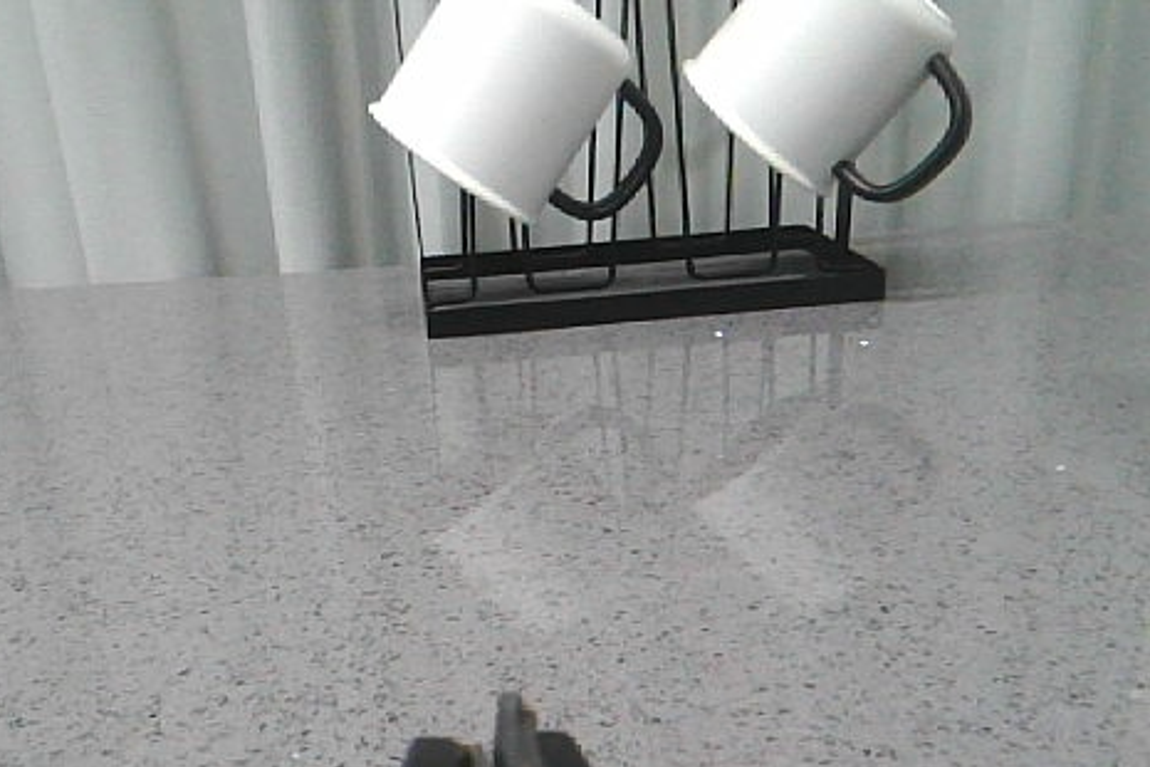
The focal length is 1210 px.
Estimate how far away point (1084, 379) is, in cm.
47.1
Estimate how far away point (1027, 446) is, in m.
0.412
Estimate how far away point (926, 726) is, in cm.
26.7
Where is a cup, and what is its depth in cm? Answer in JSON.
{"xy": [805, 75], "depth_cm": 53.0}
